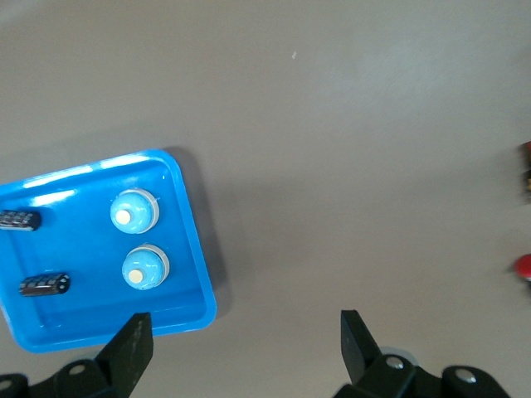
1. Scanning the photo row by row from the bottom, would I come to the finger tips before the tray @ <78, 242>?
yes
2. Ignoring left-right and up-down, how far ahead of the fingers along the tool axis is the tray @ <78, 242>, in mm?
322 mm
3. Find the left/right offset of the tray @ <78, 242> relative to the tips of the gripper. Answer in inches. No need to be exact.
11 in to the left
